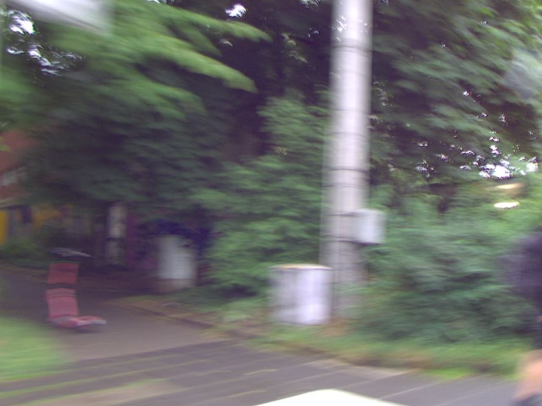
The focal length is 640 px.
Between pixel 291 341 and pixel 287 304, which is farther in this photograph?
pixel 287 304

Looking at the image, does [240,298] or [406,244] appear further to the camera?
[240,298]

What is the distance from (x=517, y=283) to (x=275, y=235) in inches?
242

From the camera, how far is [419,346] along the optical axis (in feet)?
24.6

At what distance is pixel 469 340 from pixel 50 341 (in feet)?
17.9

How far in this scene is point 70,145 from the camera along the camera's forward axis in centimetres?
1326

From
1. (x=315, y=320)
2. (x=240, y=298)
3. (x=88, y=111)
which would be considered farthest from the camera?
(x=88, y=111)

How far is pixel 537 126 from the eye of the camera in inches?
916

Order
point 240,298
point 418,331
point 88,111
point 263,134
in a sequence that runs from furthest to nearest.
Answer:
point 263,134, point 88,111, point 240,298, point 418,331

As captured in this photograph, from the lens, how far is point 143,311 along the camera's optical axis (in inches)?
478

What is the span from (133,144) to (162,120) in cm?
75

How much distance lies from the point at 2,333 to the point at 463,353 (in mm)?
5460

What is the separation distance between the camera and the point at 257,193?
39.4 feet

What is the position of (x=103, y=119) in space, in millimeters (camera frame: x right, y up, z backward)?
(-3536, 1697, -13709)

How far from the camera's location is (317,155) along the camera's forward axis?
12.2m

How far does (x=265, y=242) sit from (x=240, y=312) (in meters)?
1.65

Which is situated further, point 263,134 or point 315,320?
point 263,134

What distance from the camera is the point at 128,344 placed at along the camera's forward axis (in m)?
8.74

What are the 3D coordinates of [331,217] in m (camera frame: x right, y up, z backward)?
(0.99, -0.24, -10.56)

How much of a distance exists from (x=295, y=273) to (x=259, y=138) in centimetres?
796

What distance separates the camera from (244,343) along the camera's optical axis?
8.81 metres

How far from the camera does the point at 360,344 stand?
754 cm

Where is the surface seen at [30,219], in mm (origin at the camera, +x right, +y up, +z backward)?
(-12999, -889, -34700)
